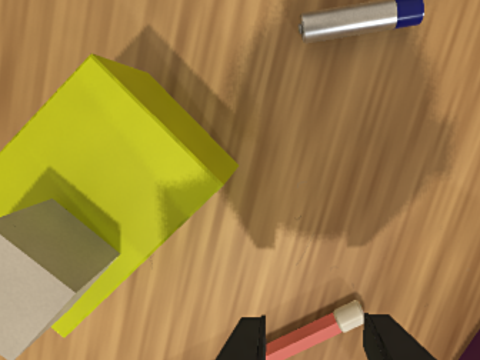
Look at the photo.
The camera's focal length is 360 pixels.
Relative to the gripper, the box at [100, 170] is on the left.
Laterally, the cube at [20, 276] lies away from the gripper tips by 7 centimeters to the left.
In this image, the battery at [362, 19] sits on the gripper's right.
